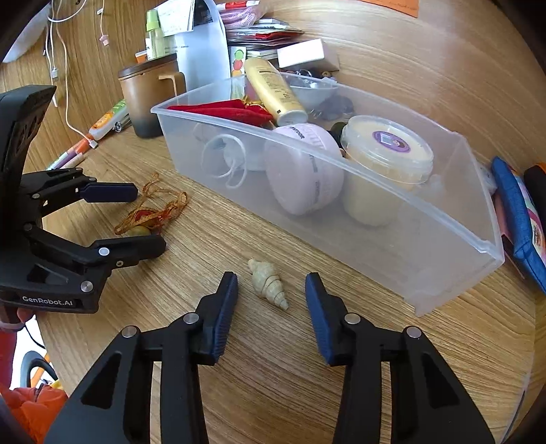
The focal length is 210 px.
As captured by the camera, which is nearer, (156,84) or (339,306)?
(339,306)

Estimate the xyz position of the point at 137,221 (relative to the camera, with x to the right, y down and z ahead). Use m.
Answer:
(-0.103, -0.005, 0.142)

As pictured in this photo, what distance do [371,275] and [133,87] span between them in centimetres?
32.8

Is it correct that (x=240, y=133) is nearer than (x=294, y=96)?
Yes

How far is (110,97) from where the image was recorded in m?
0.267

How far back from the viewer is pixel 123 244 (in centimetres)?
10.9

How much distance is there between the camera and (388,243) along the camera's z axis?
96mm

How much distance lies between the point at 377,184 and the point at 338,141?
102 mm

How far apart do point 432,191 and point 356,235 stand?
0.147m

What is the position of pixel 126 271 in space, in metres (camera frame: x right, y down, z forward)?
(-0.108, 0.033, 0.130)

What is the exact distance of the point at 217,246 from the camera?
14.6cm

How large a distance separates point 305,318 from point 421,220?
0.273 feet

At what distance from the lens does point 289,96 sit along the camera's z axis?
17.4cm

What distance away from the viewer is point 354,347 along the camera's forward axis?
5.8cm

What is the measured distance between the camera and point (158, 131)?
9.74 inches

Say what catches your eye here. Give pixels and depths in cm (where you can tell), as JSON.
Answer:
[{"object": "yellow tub", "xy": [387, 150], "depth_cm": 11.0}, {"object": "blue pouch", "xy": [518, 212]}, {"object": "small cream seashell", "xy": [268, 283], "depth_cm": 11.6}]

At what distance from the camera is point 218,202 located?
0.173 metres

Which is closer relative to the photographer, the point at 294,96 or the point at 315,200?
the point at 315,200
